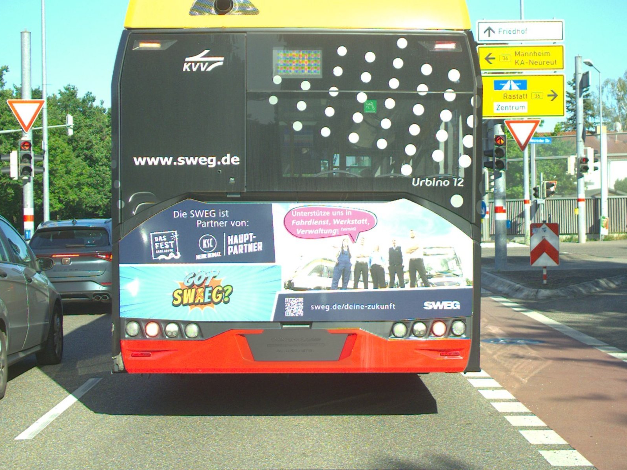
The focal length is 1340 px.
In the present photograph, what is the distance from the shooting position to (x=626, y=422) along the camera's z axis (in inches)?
383

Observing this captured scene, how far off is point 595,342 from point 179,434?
25.0 ft

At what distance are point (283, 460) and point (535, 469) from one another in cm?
153

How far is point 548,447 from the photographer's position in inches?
344

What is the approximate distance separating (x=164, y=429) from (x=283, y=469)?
1.71m

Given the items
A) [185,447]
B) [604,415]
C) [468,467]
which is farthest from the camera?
[604,415]

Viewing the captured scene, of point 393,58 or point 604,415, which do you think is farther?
point 604,415

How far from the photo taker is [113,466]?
811cm

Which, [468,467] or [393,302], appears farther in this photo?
[393,302]

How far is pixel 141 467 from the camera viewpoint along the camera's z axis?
8.02 m

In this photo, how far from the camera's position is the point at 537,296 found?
2284 cm

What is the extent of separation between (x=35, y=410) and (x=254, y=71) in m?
3.28

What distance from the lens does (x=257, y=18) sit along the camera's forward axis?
30.4 ft

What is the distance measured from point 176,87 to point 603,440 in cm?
371

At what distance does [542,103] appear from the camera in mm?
30586

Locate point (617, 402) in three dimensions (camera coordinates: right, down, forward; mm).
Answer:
(2427, 1330, 10711)

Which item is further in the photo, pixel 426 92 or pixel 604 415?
pixel 604 415

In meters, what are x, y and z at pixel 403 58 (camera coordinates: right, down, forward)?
(0.60, -1.18, 9.05)

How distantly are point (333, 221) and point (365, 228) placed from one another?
45cm

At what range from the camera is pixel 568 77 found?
3057cm

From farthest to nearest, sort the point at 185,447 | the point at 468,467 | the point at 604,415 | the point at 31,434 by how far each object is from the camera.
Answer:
1. the point at 604,415
2. the point at 31,434
3. the point at 185,447
4. the point at 468,467

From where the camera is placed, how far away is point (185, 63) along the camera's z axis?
9098 mm

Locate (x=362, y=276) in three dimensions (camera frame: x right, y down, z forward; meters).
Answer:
(0.33, 0.28, 9.07)
